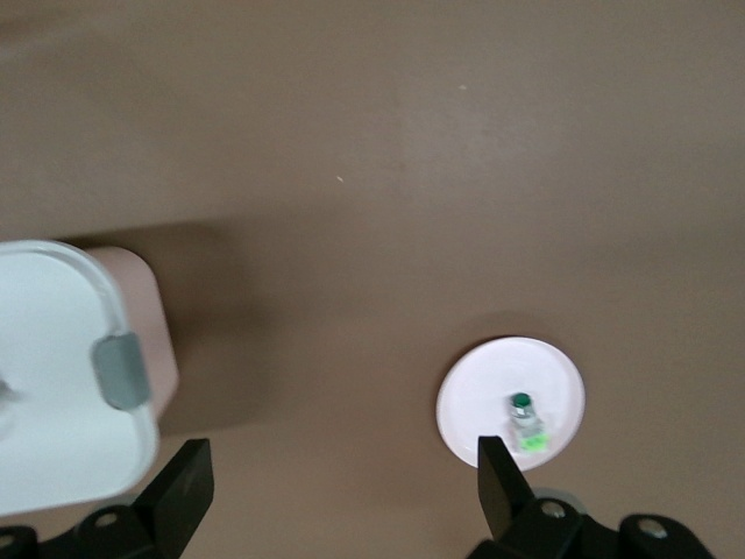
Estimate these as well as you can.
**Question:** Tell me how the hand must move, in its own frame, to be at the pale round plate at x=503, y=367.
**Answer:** 17.5 cm to the right; 9.3 cm down; 38.8 cm forward

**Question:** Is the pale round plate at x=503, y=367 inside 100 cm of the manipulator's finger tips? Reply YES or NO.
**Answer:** YES

